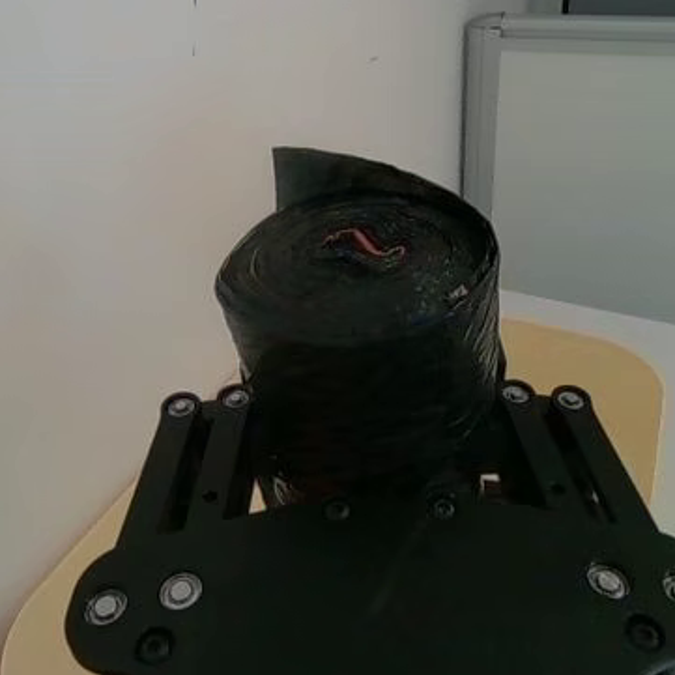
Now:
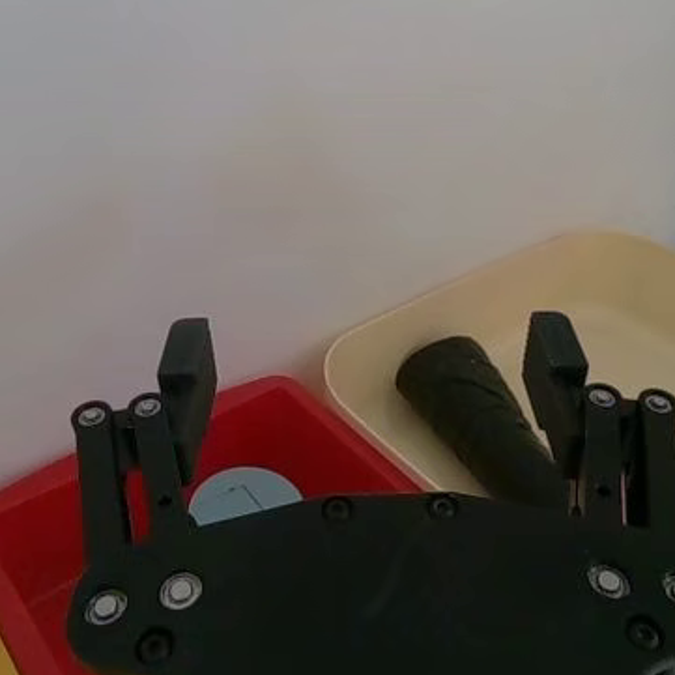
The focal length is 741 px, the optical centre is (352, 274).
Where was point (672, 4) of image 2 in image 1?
[310, 43]
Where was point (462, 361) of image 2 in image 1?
hidden
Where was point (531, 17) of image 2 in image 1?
[134, 125]
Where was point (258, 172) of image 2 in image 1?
out of view
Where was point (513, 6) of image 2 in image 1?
[100, 124]
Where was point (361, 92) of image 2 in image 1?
out of view
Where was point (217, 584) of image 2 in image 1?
on the gripper
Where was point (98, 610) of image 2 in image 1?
on the gripper
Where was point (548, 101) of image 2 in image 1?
[202, 202]
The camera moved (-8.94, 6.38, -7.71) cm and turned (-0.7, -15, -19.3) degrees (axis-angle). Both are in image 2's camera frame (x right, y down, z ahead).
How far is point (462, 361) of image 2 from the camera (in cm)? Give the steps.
In image 1: hidden, so can't triangulate
Depth: about 49.1 cm
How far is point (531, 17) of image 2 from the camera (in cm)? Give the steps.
In image 1: (134, 125)
Lens distortion: small
Without the rotation = (134, 125) rotated by (0.7, 15, 19.3) degrees = (391, 91)
Disparity in x = 391 - 531 = -140 px
Pixels from centre = 391 - 352 = 39 px
Depth = (focal length * move right - pixels from centre * move ahead) / disparity = (741 * (-8.94) - 39 * (-7.71)) / (-140) = (-6624.54 - (-300.69)) / (-140) = -6323.85 / (-140) = 45.2 cm
